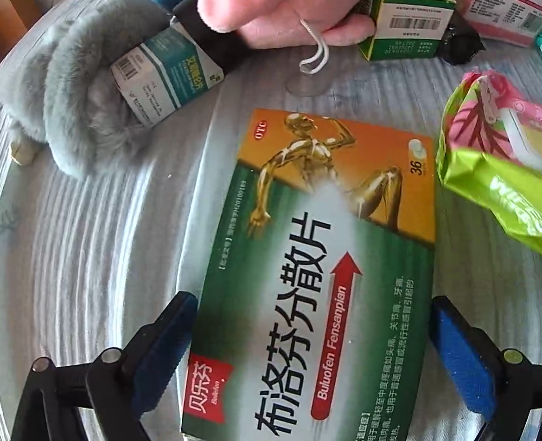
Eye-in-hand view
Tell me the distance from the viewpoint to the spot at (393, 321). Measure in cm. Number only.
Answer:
8.8
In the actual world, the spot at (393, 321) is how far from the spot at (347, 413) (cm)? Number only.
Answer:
3.7
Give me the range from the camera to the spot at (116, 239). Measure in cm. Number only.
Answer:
12.9
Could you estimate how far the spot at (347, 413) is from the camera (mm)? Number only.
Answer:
78
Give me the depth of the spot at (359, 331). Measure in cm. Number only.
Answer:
8.8
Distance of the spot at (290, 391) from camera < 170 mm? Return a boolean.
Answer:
True
